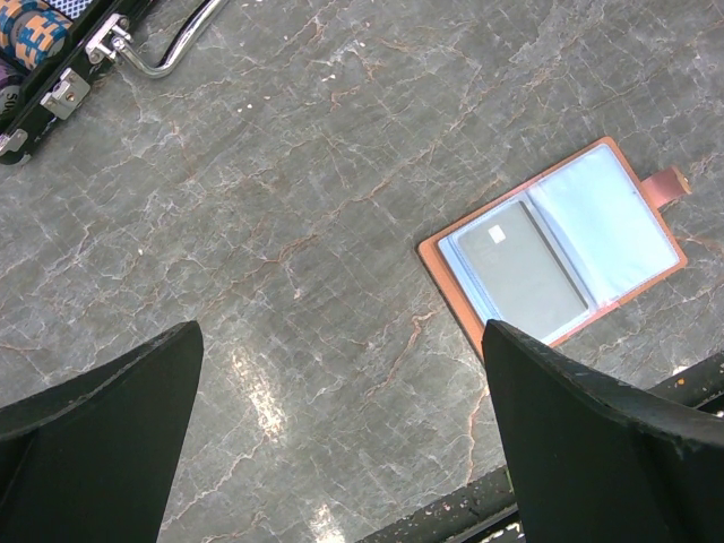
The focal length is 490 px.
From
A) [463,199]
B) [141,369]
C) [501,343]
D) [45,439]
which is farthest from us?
[463,199]

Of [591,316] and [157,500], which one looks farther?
[591,316]

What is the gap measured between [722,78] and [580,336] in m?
0.218

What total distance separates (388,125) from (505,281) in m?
0.132

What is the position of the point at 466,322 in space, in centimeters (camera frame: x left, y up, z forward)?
(-6.8, -3.4, 32.2)

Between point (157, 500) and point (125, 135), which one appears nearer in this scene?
point (157, 500)

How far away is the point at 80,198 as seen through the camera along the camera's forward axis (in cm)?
31.7

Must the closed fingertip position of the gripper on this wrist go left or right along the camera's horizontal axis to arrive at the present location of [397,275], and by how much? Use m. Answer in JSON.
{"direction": "right", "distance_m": 0.030}

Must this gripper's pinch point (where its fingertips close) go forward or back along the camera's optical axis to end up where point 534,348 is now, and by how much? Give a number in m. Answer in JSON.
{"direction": "back", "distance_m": 0.031}

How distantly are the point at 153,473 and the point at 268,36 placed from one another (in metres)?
0.309

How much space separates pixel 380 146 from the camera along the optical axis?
0.336 m

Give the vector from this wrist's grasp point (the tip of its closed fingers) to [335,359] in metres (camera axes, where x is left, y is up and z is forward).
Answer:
(0.011, -0.038, 0.171)

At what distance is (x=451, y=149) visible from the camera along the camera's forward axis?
1.113 ft

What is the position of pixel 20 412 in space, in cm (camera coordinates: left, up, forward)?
(5.8, -2.4, 8.0)

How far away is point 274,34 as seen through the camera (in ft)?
1.106

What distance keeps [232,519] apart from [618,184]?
33.3 cm

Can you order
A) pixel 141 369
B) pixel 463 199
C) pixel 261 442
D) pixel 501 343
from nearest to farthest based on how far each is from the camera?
pixel 141 369
pixel 501 343
pixel 261 442
pixel 463 199

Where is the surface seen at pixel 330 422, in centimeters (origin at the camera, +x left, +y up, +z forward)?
(2.0, -9.8, 31.6)

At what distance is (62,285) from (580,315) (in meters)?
0.339

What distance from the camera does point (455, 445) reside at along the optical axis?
32.1cm

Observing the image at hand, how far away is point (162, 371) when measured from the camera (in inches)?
4.52

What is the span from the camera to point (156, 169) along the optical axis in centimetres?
32.2

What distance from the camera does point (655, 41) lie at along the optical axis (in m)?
0.359

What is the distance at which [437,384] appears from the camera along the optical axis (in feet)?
1.063

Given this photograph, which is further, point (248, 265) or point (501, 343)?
point (248, 265)

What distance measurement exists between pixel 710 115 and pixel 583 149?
10.5cm

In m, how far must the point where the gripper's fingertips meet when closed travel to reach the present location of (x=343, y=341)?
0.175
